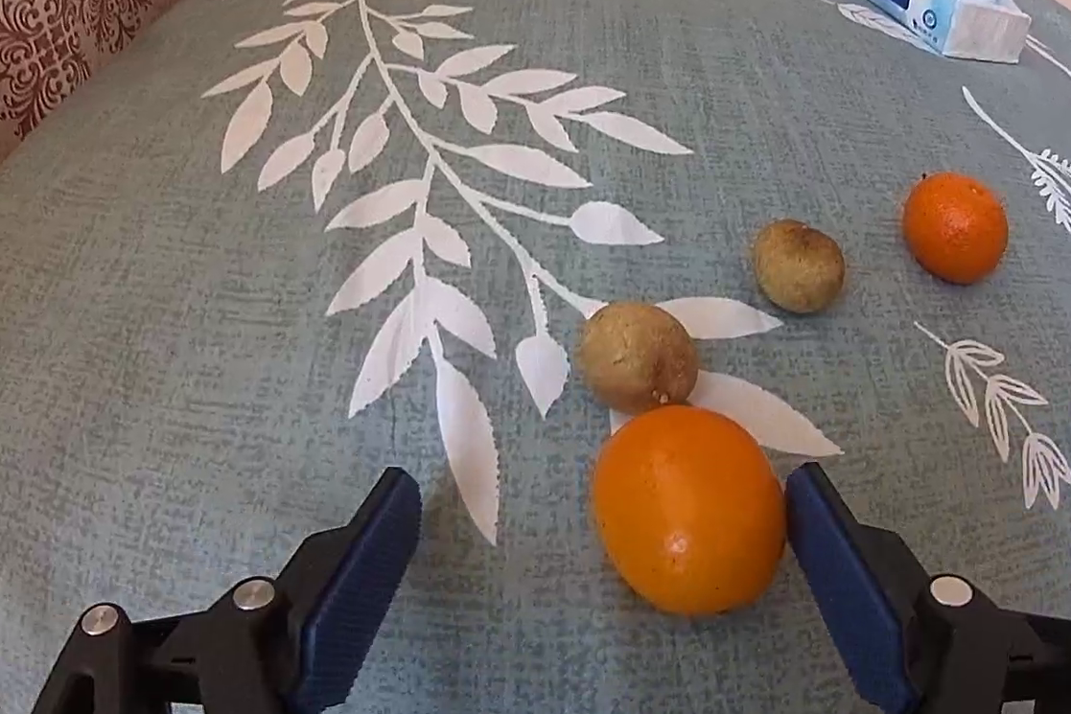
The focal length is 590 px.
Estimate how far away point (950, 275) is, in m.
0.175
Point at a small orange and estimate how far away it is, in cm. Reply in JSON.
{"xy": [956, 227], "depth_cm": 16.6}
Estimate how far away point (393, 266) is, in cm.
16.7
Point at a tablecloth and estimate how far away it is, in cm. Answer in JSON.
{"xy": [513, 21], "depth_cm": 26.0}
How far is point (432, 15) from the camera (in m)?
0.260
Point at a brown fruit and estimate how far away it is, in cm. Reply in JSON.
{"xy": [638, 357], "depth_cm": 13.0}
